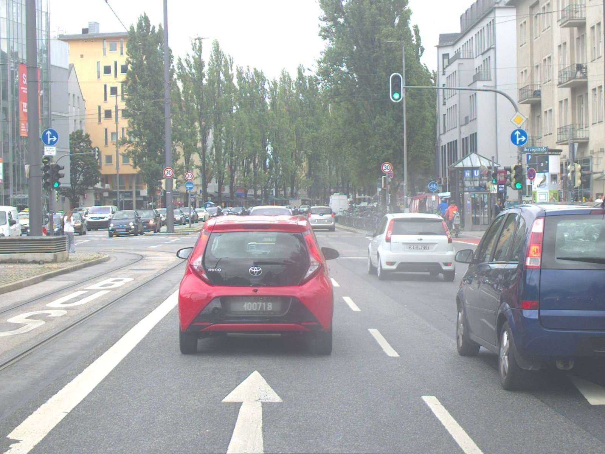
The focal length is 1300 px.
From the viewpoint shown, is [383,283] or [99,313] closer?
[99,313]

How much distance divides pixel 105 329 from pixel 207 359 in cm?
326

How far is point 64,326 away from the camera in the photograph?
16.7 m

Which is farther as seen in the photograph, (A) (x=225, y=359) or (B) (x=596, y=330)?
(A) (x=225, y=359)

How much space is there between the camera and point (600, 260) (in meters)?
10.6

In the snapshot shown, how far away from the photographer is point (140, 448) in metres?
8.31

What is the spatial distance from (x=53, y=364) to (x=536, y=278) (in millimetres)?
4909

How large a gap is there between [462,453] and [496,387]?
3.34 meters

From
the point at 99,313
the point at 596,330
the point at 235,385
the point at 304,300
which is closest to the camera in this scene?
the point at 596,330

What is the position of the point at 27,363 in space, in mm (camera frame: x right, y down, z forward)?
(-2728, 1341, 12843)

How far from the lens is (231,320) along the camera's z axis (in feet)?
41.7

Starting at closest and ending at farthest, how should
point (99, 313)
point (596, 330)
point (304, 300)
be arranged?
point (596, 330)
point (304, 300)
point (99, 313)

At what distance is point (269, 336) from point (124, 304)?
322 inches

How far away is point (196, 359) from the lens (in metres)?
12.9

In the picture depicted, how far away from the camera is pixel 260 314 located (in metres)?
12.7

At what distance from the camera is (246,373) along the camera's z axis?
1230 centimetres

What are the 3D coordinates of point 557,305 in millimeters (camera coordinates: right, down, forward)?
(1986, 609, 10129)

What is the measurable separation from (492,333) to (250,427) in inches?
154

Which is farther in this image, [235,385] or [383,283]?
[383,283]

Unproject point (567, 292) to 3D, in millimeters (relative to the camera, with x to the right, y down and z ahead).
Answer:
(2063, 503, 10111)

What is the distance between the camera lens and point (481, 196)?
2770 inches

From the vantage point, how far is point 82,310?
63.9 ft

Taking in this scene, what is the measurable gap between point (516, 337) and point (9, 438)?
439 cm
